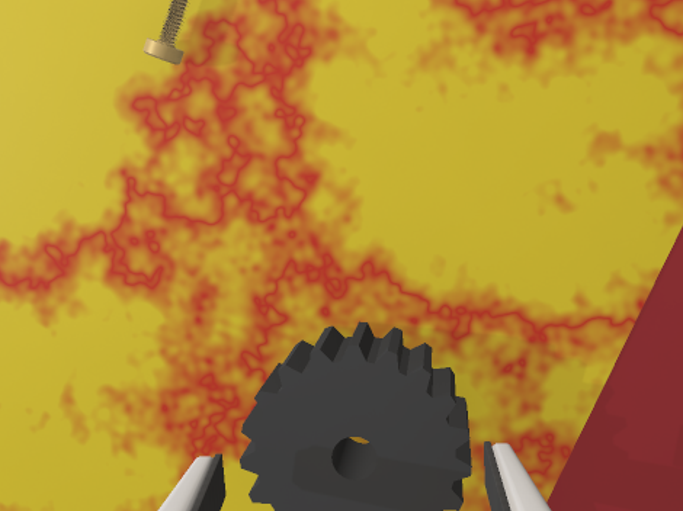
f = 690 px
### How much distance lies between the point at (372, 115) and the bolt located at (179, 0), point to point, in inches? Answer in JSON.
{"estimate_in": 2.2}

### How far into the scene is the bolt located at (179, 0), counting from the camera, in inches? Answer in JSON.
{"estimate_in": 6.9}

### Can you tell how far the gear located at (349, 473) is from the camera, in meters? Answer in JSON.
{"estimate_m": 0.180}

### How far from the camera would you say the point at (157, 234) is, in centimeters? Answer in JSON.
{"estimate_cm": 19.4}

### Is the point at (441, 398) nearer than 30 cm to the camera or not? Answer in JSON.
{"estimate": true}

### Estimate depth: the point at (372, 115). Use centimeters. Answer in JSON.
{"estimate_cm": 18.0}

